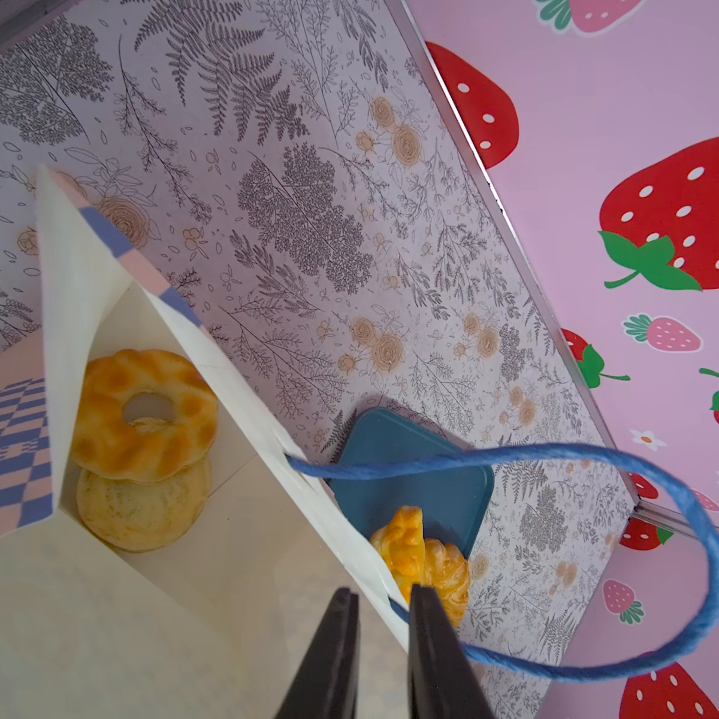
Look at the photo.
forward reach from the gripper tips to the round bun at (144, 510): 16 cm
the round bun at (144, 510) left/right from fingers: 18 cm to the left
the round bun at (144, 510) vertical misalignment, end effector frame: 13 cm down
